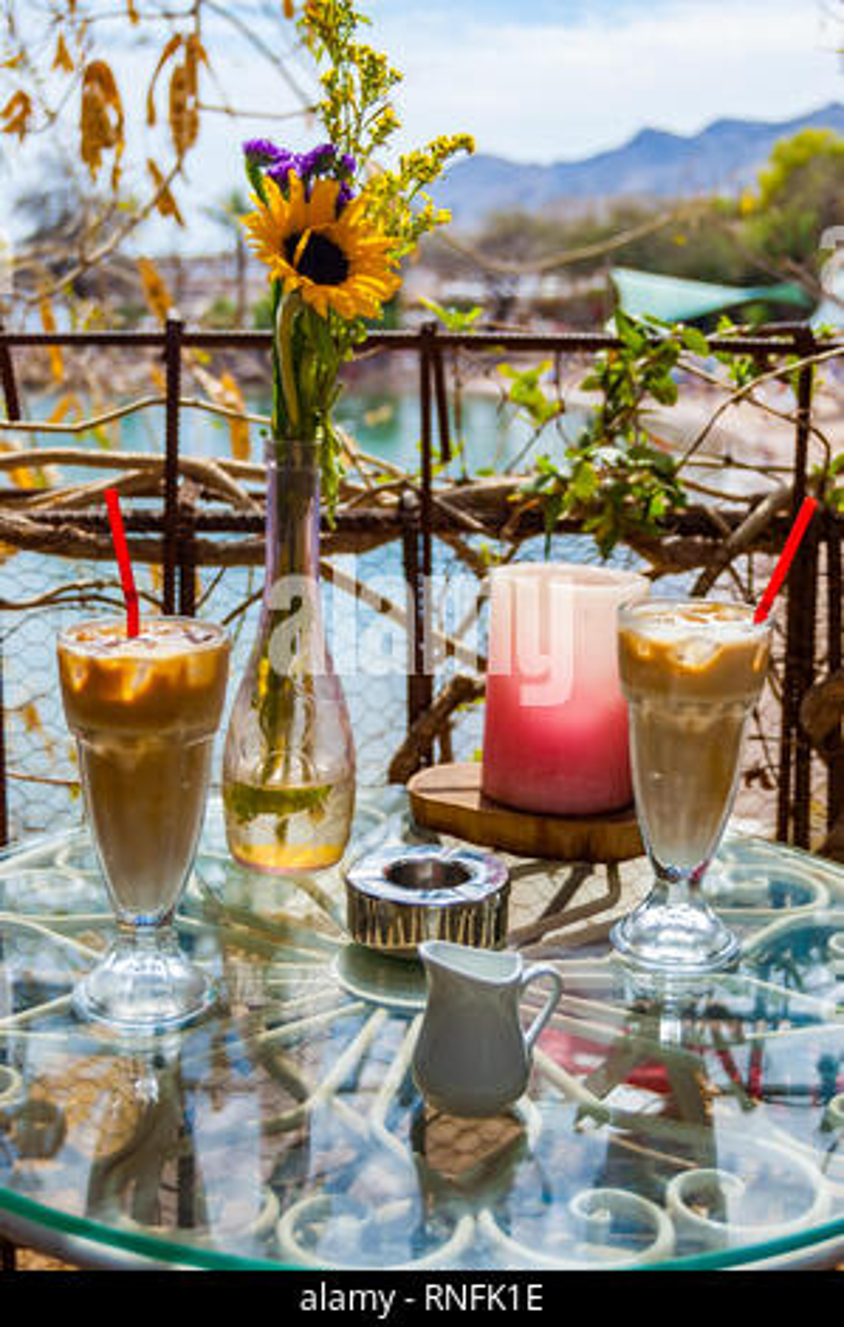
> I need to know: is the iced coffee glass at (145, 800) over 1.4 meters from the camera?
no
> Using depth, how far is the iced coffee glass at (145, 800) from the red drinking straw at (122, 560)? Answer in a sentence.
Measured point to point, the iced coffee glass at (145, 800) and the red drinking straw at (122, 560) are 0.119 meters apart.
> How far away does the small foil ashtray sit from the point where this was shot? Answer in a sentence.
In this image, the depth of the small foil ashtray is roughly 1.052 meters.
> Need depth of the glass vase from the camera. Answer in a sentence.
From the viewpoint of this photo, the glass vase is 1.141 meters away.
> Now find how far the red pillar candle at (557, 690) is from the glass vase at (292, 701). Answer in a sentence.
The red pillar candle at (557, 690) lies at a distance from the glass vase at (292, 701) of about 0.172 meters.
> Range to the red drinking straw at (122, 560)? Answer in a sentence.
The distance from the camera to the red drinking straw at (122, 560) is 1.031 meters.
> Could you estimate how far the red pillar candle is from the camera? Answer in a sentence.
The image puts the red pillar candle at a depth of 1.224 meters.
